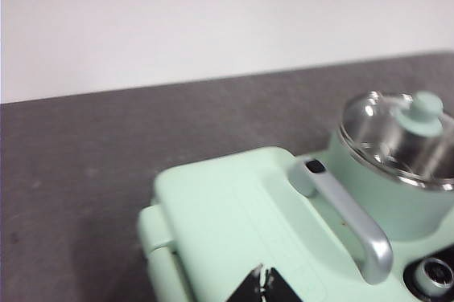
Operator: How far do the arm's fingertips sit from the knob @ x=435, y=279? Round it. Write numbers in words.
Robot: Eleven inches.
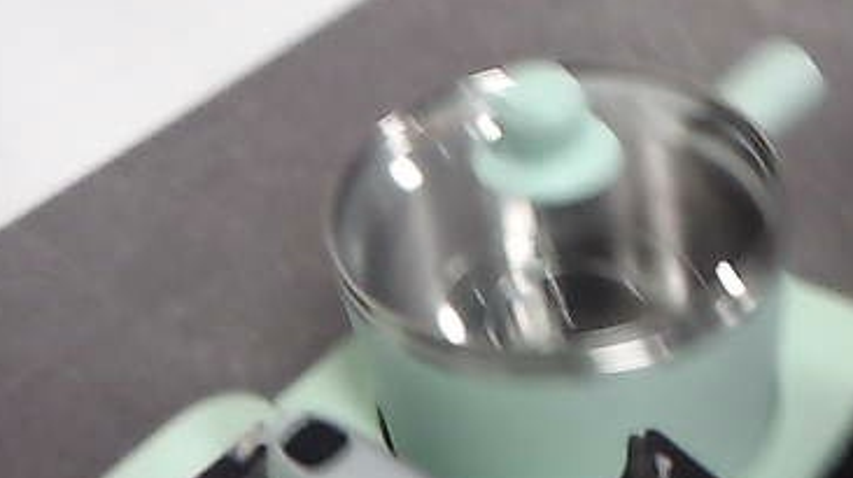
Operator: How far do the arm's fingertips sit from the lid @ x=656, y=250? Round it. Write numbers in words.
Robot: Twelve inches.
